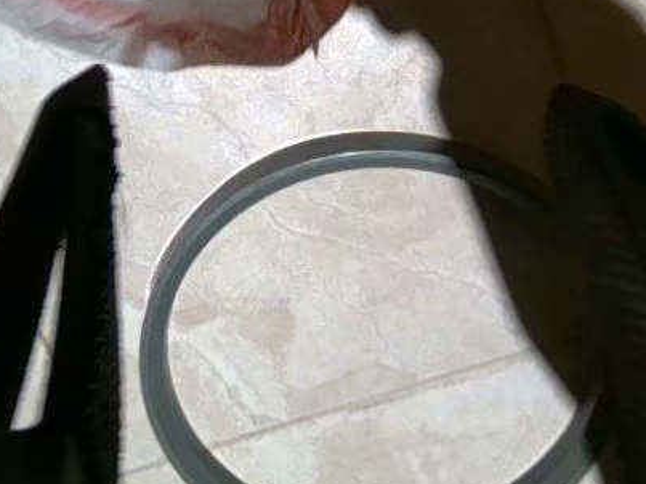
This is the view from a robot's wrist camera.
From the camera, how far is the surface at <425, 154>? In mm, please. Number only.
510
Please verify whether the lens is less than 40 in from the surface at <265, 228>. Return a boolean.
True
